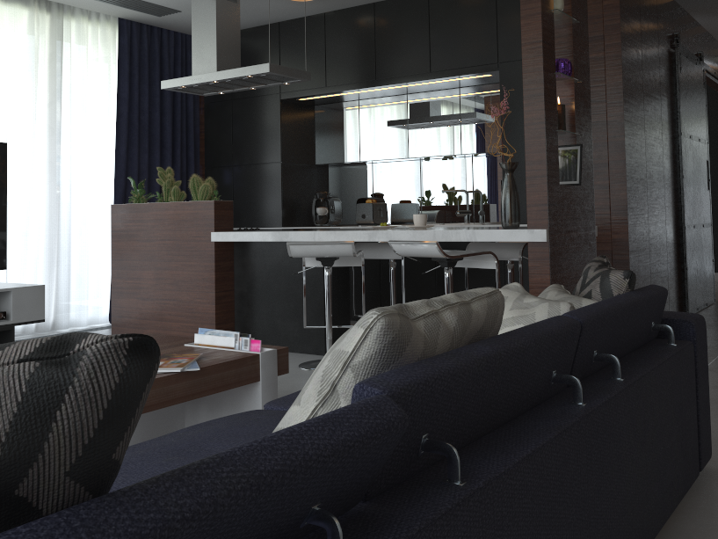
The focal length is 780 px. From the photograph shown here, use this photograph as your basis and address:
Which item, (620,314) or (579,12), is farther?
(579,12)

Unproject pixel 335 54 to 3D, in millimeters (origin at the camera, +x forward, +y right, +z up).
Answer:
(6251, -197, 1770)

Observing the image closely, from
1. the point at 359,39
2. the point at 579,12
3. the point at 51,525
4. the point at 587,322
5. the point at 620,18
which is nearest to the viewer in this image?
the point at 51,525

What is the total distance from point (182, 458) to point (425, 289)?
4259 millimetres

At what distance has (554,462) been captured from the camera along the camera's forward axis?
143 centimetres

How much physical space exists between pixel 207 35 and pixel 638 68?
9.90 ft

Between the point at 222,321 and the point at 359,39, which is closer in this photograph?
the point at 222,321

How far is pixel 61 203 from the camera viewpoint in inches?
241

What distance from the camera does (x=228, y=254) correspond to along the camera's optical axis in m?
5.14

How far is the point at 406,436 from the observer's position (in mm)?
1165

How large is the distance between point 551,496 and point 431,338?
1.21 feet

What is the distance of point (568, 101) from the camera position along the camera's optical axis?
4.10 meters

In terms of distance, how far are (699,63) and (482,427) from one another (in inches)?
251

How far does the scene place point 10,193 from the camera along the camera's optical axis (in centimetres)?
574

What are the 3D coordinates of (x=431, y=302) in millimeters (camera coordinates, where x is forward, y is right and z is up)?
(1390, 129, -56)

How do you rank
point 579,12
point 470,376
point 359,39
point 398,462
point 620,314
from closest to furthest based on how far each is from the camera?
point 398,462 < point 470,376 < point 620,314 < point 579,12 < point 359,39

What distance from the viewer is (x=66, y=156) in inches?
241

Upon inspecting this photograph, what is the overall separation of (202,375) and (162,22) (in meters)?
4.71

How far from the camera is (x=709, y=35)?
7.29m

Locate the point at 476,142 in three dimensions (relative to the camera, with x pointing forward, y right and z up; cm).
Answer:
(611, 94, 101)

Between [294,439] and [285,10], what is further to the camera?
[285,10]

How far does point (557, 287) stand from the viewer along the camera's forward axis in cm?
243

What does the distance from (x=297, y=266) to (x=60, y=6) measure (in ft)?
10.0
